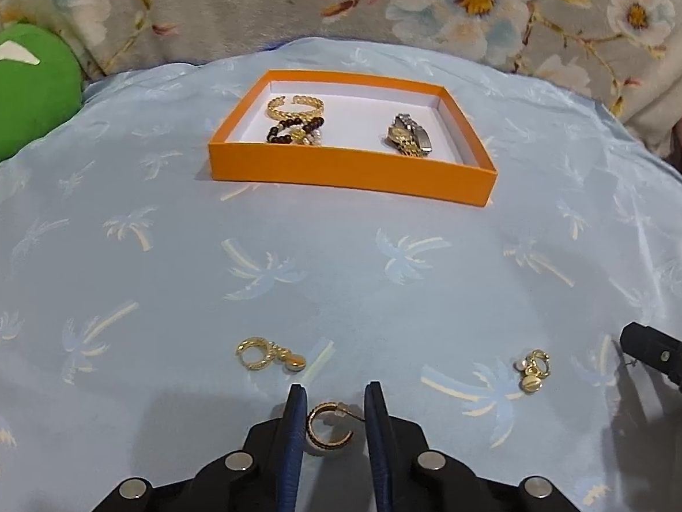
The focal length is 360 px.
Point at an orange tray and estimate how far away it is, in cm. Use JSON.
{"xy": [350, 174], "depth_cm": 23.2}
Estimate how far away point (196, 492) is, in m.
0.066
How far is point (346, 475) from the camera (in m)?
0.116
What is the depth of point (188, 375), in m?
0.137
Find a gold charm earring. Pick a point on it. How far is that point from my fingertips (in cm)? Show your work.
Where the fingertips would meet: pixel (333, 394), depth ≈ 13.1 cm
Gold charm earring: pixel (268, 357), depth ≈ 14.3 cm
Ahead = object depth - fingertip depth = 14.3 - 13.1 = 1.2 cm
Right of the fingertips ≈ -2.7 cm
Down from the fingertips ≈ -1.2 cm
Distance = √(ahead² + right² + down²) = √(1.2² + (-2.7)² + (-1.2)²) = 3.2 cm
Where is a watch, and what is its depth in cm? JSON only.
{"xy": [407, 135], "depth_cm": 28.6}
